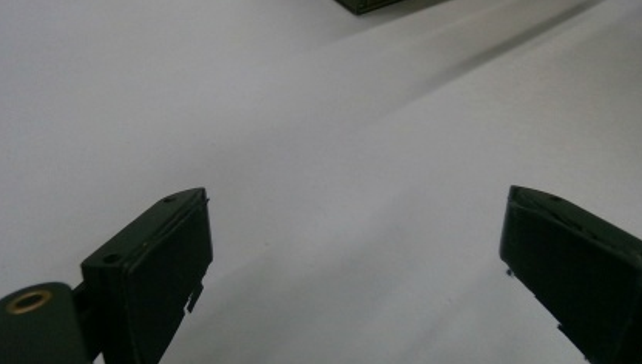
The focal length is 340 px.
- depth separation the surface at (327, 352) to the surface at (355, 131): 5.9 centimetres.
- depth separation the surface at (496, 298) to the surface at (456, 34): 10.8 centimetres.
- depth separation the surface at (76, 246) to the surface at (141, 71): 5.9 centimetres.
- 3D dist the surface at (141, 71) to the surface at (79, 253): 10.6 centimetres.
